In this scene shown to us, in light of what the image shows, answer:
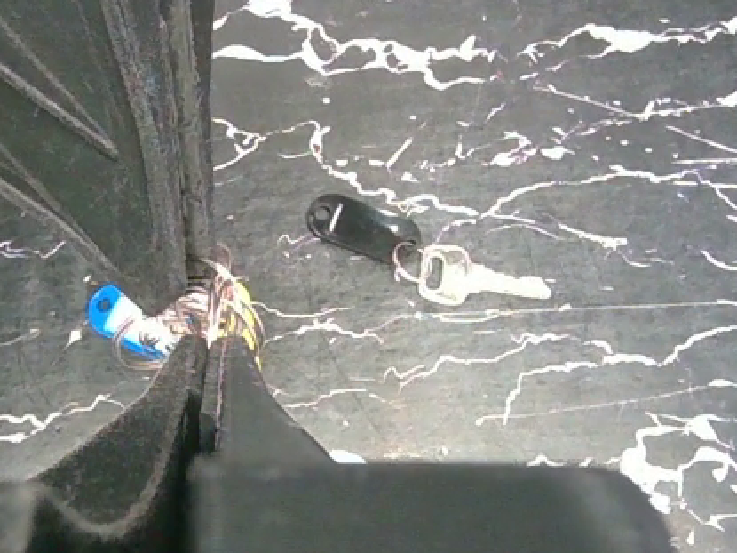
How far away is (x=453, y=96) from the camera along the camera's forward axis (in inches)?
13.90

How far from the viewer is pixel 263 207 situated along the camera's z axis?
1.080ft

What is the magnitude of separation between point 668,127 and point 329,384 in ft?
0.613

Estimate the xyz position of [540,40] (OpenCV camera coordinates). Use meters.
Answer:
(0.077, -0.108, 0.366)

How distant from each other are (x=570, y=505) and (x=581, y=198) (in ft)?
1.049

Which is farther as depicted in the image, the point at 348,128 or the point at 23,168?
the point at 348,128

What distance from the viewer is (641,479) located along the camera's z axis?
30.7 cm

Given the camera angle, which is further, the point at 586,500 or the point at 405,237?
the point at 405,237

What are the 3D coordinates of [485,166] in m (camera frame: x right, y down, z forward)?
(0.049, -0.048, 0.343)

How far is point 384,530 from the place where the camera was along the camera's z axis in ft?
0.108

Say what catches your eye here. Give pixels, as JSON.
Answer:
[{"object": "blue tag", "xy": [119, 319]}]

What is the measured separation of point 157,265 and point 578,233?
225 millimetres

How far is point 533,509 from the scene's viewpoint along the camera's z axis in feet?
0.113

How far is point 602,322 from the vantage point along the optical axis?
32.5 cm

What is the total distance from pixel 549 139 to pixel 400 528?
333mm

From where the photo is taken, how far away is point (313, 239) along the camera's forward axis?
1.071ft

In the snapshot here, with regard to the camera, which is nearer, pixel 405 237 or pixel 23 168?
pixel 23 168

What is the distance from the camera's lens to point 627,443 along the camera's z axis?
0.311 m
